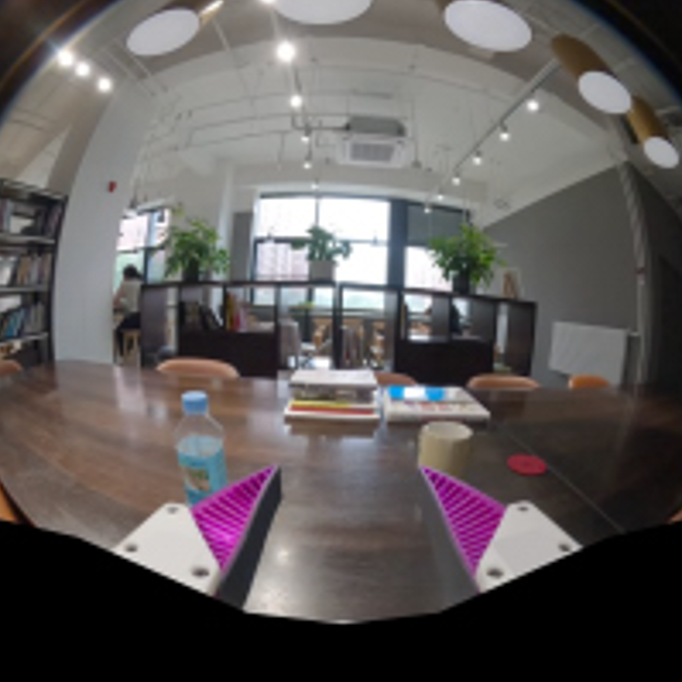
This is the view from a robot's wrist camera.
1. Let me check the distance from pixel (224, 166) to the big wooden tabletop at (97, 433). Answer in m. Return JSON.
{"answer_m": 6.56}
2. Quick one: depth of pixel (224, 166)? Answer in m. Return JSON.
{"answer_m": 5.30}
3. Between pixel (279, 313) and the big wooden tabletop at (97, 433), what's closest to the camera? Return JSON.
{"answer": "big wooden tabletop at (97, 433)"}
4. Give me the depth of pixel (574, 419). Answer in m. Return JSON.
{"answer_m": 0.68}
